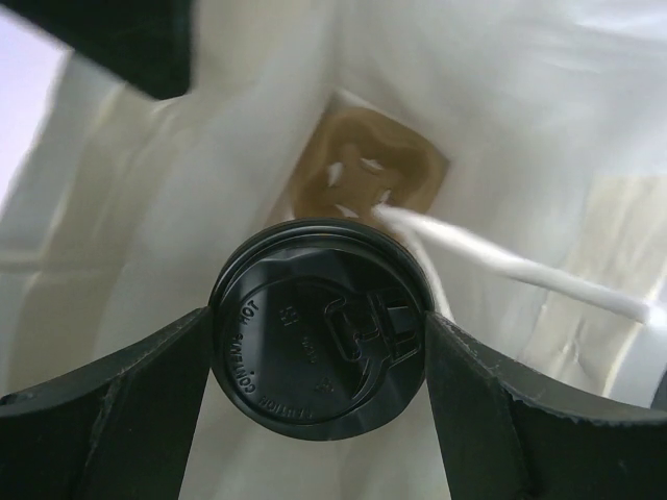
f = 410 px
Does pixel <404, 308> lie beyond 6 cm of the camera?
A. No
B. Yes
B.
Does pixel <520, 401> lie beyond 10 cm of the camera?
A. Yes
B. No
B.
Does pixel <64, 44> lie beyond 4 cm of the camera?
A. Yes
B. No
A.
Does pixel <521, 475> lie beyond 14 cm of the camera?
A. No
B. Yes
A.
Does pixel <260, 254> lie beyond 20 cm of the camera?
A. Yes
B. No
B.
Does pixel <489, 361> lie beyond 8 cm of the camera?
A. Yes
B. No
A.
